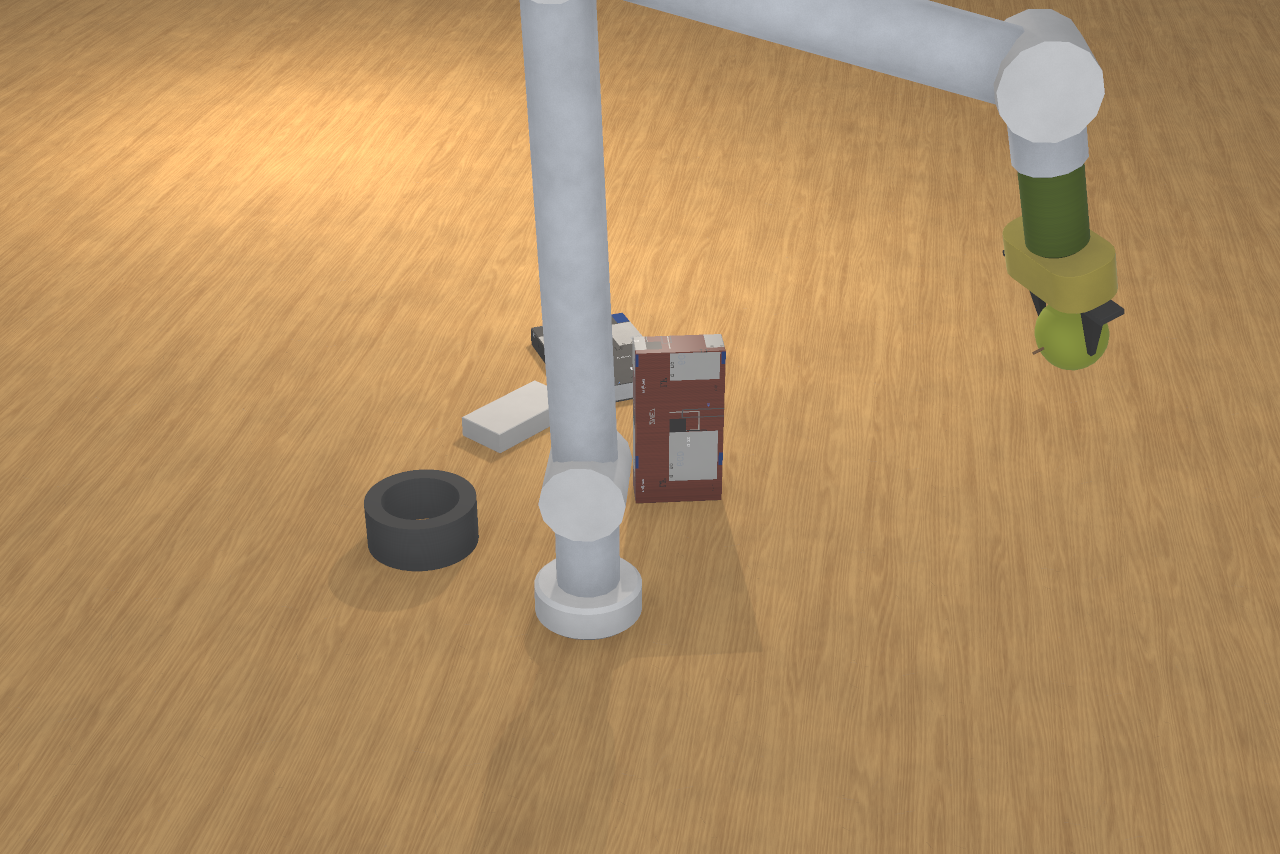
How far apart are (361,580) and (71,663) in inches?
10.59

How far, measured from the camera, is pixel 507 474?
1.731 metres

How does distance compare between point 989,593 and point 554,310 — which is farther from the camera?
point 989,593

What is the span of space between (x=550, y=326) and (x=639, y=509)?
36.4 cm

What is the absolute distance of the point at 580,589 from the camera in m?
1.477

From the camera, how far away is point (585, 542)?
4.763 ft

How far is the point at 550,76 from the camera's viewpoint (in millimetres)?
1243

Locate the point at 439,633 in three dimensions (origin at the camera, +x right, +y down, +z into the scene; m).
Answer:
(-0.181, 0.187, 1.492)

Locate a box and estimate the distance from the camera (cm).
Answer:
(509,418), 178.5 cm

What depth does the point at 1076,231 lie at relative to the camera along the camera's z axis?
4.135 ft

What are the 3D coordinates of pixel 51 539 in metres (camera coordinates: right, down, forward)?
(-0.580, 0.111, 1.624)

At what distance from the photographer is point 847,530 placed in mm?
1639

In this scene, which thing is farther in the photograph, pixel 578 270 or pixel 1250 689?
pixel 1250 689

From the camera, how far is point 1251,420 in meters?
1.831

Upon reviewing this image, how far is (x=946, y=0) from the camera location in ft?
10.839

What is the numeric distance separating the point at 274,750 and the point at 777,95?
5.722 ft

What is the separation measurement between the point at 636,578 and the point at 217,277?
914mm

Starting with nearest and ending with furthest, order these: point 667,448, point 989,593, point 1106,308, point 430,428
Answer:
1. point 1106,308
2. point 989,593
3. point 667,448
4. point 430,428
